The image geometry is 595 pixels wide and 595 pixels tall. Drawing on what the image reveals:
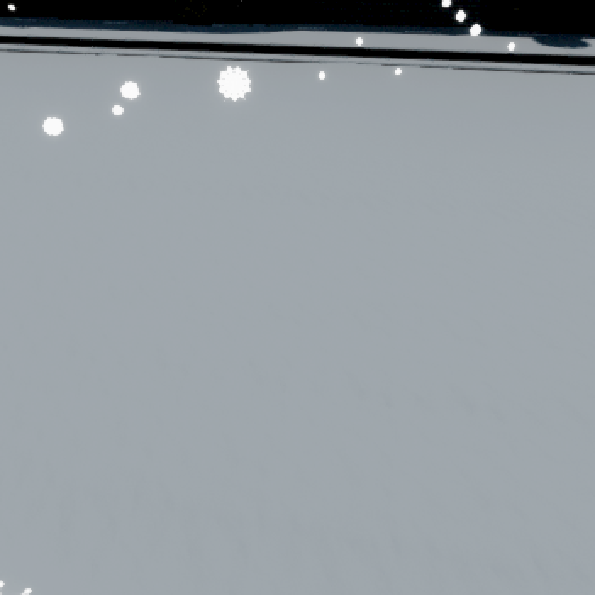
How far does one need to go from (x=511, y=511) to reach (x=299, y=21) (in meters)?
13.6

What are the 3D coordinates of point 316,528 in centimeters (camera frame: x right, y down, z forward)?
(8, 109, 269)

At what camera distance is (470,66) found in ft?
34.7

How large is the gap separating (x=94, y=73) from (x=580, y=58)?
9461 mm

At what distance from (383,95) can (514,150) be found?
9.38 ft

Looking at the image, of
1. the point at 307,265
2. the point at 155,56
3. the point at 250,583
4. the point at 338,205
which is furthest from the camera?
the point at 155,56

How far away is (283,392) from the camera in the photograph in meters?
3.41

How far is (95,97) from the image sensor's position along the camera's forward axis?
8.66 m

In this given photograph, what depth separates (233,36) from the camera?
39.1 feet

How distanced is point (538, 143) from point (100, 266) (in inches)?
228

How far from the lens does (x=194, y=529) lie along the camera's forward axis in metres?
2.65

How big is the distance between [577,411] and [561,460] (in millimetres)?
417

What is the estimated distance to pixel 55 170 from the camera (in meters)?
6.15

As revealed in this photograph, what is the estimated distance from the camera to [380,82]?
9.72 metres

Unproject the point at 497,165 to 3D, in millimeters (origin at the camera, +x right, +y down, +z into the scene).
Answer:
(2370, -1599, 6509)

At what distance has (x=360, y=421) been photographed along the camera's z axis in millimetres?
3236

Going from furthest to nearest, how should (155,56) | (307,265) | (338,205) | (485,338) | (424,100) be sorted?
(155,56) → (424,100) → (338,205) → (307,265) → (485,338)

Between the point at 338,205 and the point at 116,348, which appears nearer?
the point at 116,348

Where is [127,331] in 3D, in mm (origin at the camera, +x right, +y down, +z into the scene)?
(-1207, 228, 3804)

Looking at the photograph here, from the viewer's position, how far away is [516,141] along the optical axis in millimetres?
7231

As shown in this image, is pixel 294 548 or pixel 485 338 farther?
pixel 485 338

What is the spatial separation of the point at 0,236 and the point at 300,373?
10.6ft

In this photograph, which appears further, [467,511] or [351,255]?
[351,255]
